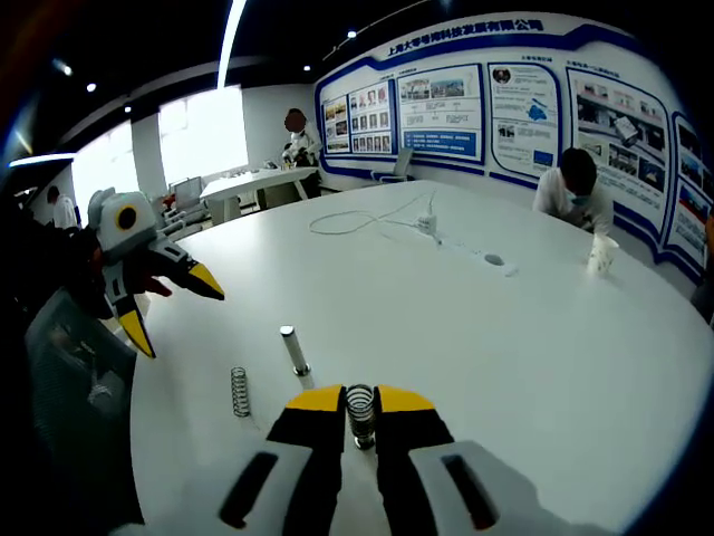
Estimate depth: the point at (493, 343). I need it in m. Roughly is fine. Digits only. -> 0.2
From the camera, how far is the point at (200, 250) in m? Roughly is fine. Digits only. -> 0.5
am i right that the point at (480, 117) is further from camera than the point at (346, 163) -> no
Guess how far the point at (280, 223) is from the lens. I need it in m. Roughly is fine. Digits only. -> 0.6
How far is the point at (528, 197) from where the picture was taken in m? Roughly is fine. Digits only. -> 1.6
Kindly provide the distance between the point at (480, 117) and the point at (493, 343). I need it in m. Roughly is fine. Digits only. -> 2.3
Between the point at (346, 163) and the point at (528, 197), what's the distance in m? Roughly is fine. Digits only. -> 3.1
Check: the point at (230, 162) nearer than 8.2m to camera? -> yes
